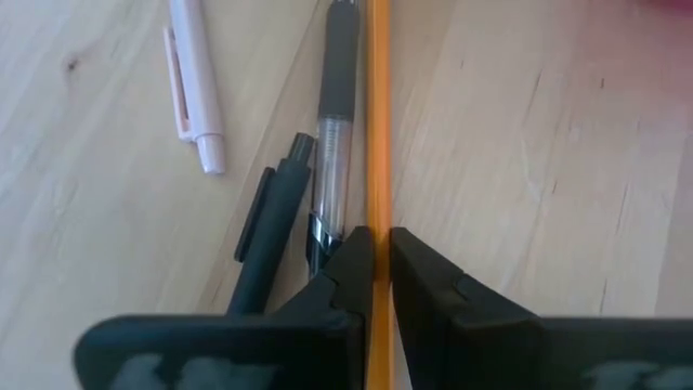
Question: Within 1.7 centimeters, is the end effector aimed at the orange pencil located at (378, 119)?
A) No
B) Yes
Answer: A) No

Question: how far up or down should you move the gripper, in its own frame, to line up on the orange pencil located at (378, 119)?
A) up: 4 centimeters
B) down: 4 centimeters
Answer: A) up: 4 centimeters

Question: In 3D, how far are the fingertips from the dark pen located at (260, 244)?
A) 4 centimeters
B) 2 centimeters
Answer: A) 4 centimeters

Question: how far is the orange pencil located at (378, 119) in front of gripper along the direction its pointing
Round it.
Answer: 1 centimeter

